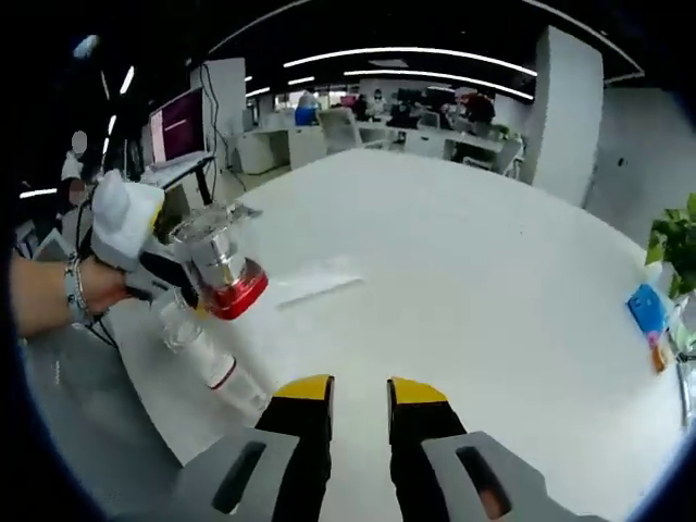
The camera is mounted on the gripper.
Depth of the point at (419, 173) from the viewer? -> 2.3 ft
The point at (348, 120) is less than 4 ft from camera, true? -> no
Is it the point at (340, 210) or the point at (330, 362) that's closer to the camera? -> the point at (330, 362)
